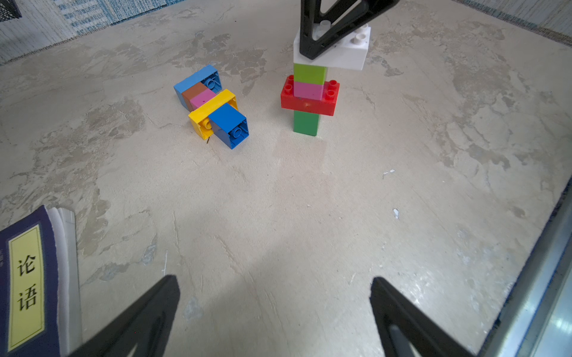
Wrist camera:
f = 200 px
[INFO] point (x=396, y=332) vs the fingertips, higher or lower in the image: lower
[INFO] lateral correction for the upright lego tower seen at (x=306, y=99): right
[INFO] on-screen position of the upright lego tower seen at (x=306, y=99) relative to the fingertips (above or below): above
